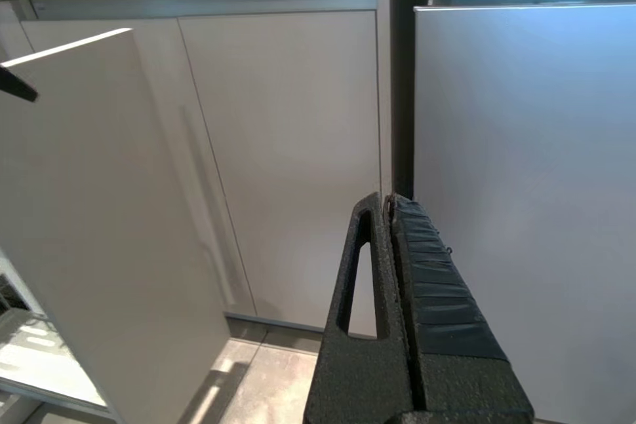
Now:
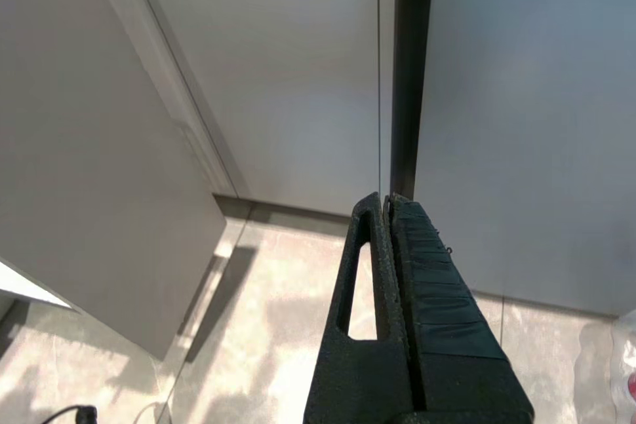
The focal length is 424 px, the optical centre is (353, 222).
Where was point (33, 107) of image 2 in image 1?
[123, 214]
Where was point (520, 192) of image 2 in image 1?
[500, 294]
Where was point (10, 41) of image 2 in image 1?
[121, 168]
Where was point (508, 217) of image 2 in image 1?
[494, 321]
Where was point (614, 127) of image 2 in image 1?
[561, 233]
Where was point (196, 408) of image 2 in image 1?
out of view
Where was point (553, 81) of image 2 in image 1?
[507, 199]
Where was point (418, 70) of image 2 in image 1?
[408, 194]
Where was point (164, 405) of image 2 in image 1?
out of view
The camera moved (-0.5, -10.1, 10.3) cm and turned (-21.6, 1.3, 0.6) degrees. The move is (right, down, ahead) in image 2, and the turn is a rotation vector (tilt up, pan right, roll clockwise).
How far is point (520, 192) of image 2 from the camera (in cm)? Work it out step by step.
In image 1: (500, 294)
Lens distortion: small
Corrected for the turn = (500, 294) rotated by (21.6, -1.3, -0.6) degrees = (490, 131)
Disparity in y = 131 - 192 = -61 px
Pixels from centre = 131 - 222 = -91 px
Depth = (focal length × move down - pixels from centre × move ahead) / disparity = (424 × (-10.1) - (-91) × 10.3) / (-61) = (-4282.4 - (-937.3)) / (-61) = -3345.1 / (-61) = 54.8 cm
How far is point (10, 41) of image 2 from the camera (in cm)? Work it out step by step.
In image 1: (121, 168)
Lens distortion: too large to triangulate
Depth by eye ≈ 38.8 cm
